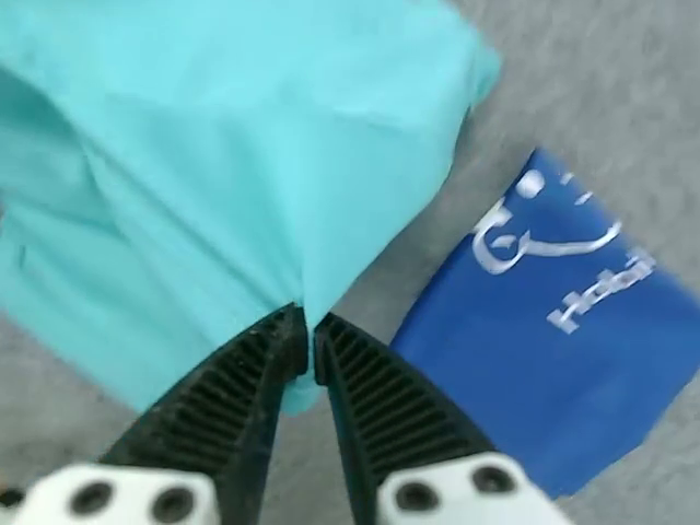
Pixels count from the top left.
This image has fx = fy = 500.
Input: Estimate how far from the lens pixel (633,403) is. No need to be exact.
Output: About 29 centimetres from the camera.
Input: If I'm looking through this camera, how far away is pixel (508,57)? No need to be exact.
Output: 27 centimetres or so.
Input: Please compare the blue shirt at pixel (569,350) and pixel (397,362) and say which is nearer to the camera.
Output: Pixel (397,362) is in front.
